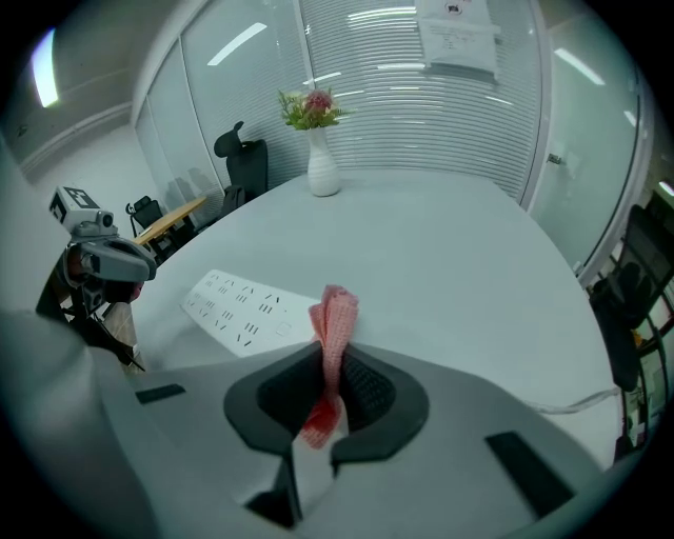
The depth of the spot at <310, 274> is 23 centimeters.
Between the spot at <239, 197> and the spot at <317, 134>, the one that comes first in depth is the spot at <317, 134>.
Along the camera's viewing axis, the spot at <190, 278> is 27 centimeters out.
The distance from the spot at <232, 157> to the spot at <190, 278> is 111 centimeters.
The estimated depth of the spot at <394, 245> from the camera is 25 centimeters.
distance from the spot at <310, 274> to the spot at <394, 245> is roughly 14 centimeters
